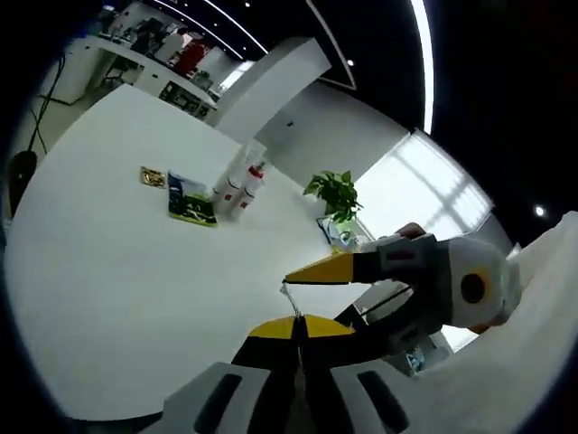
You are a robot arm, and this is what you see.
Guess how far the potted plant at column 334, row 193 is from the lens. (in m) 1.178 metres or so.
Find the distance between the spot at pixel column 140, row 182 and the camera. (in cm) The camera is 27.2 centimetres from the spot at pixel column 140, row 182.
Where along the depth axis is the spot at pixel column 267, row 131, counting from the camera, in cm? The depth is 339.1 centimetres.
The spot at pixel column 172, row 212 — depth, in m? I'd estimate 0.303 metres.
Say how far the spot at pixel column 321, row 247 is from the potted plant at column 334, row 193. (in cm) They're about 44.2 centimetres apart.
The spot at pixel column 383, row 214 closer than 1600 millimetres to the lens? no
